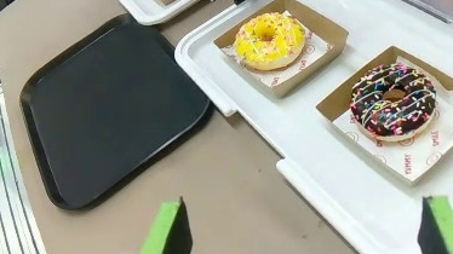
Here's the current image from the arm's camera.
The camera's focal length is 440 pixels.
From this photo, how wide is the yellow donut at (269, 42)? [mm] 92
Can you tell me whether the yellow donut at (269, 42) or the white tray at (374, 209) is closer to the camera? white tray
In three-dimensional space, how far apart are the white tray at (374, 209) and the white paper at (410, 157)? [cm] 7.1
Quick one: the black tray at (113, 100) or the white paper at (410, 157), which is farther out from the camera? black tray
